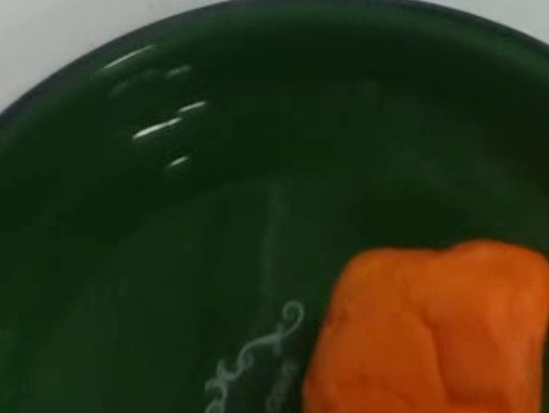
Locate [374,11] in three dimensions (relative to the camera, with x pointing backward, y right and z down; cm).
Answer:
(-27.7, 2.5, -4.9)

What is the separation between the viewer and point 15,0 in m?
0.327

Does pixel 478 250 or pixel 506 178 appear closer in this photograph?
pixel 478 250

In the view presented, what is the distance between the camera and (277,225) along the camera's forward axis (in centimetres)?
28.8

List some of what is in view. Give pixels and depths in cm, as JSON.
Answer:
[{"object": "small green plate", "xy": [60, 340], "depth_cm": 28.3}]

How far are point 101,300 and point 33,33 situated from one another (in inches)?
3.44

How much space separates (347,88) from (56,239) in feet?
0.282

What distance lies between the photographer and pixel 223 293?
0.284m

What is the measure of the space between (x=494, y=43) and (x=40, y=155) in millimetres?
117

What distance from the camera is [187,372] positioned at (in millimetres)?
279

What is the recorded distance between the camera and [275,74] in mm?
288

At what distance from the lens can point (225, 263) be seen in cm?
28.7

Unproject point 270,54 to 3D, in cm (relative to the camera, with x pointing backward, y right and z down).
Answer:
(-28.5, -0.1, -3.9)

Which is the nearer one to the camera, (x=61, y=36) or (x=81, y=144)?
(x=81, y=144)

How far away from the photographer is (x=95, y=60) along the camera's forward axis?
28.1cm

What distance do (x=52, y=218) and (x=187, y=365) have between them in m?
0.052

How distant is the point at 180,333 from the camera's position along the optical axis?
11.10 inches

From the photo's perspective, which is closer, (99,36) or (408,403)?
(408,403)
